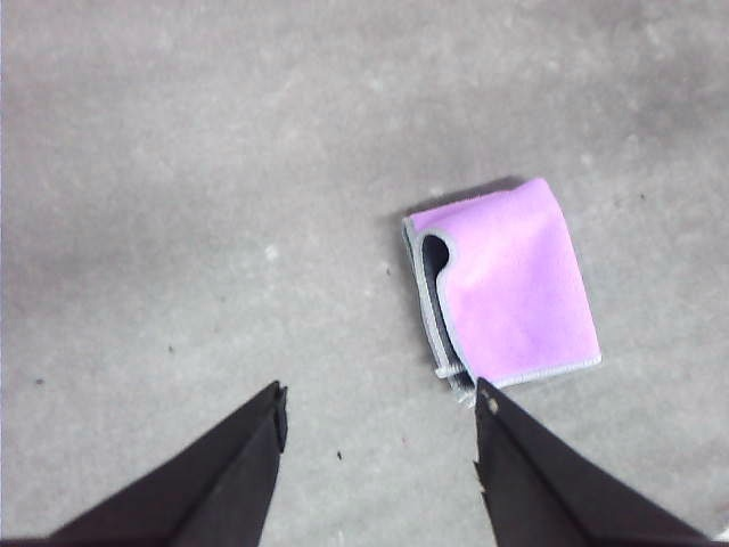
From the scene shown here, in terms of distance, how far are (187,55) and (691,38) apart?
42.2cm

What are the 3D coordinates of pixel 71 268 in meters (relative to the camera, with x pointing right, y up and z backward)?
(-0.188, 0.003, -0.318)

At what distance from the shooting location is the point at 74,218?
1.059ft

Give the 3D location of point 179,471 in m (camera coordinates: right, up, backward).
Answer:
(-0.032, -0.032, -0.084)

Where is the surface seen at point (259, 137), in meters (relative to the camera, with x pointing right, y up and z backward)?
(-0.083, 0.093, -0.357)

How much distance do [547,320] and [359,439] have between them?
0.513 ft

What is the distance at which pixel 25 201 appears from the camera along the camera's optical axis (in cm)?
31.8

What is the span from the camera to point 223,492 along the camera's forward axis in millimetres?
83

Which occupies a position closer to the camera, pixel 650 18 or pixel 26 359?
pixel 26 359

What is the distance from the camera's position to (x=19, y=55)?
1.079 ft

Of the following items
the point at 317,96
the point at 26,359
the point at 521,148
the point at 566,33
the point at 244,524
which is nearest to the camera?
the point at 244,524

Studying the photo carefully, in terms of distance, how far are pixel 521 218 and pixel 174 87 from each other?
253 millimetres

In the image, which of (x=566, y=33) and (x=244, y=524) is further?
(x=566, y=33)

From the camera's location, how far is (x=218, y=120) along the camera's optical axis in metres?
0.352

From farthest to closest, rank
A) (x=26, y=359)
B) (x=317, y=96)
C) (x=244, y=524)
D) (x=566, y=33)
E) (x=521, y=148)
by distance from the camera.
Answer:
1. (x=566, y=33)
2. (x=521, y=148)
3. (x=317, y=96)
4. (x=26, y=359)
5. (x=244, y=524)

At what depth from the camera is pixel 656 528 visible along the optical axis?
7.1cm

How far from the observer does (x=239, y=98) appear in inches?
14.08

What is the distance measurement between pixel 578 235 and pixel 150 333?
311mm

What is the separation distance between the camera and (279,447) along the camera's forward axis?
116 mm

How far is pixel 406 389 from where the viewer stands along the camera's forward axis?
1.159 feet

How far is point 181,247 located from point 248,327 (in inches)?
2.64

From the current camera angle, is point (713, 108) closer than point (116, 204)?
No

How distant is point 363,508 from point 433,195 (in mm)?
219
